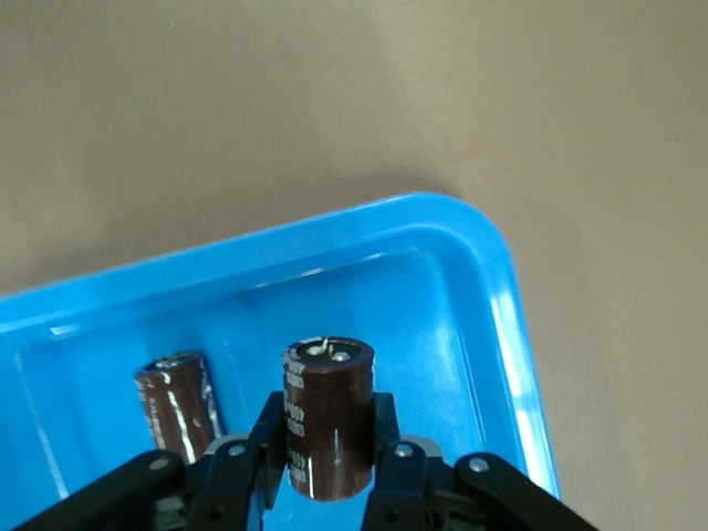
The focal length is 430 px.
Ranking pixel [100, 176] and pixel [508, 266] by depth, the farther comes out as pixel [100, 176].
Pixel [571, 30] sits 0.182 metres from the camera.
Between pixel [243, 514] and pixel [626, 269], the one that lies farther from the camera is pixel [626, 269].
